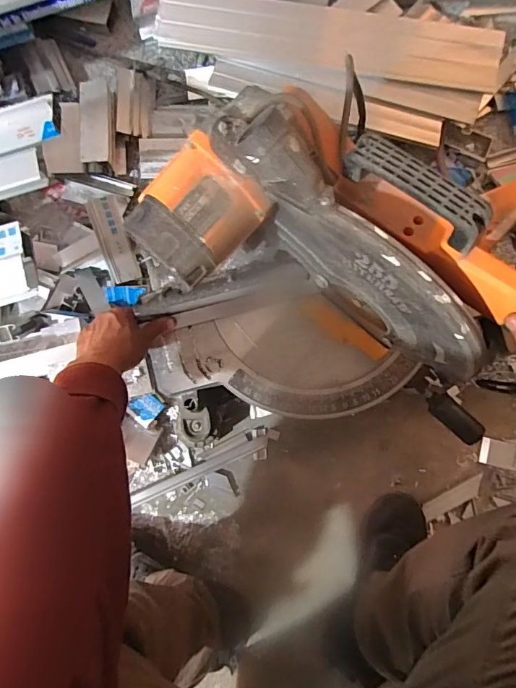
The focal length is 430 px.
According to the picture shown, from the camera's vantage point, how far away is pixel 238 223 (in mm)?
416

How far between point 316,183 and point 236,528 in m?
0.58

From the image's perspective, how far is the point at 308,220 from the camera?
1.285 feet

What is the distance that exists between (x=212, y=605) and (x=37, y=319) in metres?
0.51

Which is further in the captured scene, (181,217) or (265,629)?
(265,629)

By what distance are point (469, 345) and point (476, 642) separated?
0.850 ft

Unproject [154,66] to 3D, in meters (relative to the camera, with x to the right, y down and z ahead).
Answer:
(-0.189, -0.507, 0.781)

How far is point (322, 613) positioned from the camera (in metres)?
0.69

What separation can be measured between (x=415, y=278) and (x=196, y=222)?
201mm

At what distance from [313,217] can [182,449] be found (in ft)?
1.53

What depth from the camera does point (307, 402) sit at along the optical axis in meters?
0.59

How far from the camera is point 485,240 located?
386 millimetres

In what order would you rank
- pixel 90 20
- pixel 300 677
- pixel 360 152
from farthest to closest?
1. pixel 90 20
2. pixel 300 677
3. pixel 360 152

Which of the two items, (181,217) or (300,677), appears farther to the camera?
(300,677)

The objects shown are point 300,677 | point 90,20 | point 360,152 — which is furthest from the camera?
point 90,20

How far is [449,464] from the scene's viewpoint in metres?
0.71

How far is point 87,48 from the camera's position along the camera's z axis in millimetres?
781

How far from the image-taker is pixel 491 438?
70.9 centimetres

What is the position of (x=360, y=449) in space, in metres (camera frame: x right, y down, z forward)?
(0.171, 0.177, 0.714)

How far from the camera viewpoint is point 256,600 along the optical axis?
0.71 metres

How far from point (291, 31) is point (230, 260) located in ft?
1.38

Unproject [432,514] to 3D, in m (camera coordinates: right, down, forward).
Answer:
(0.286, 0.280, 0.702)
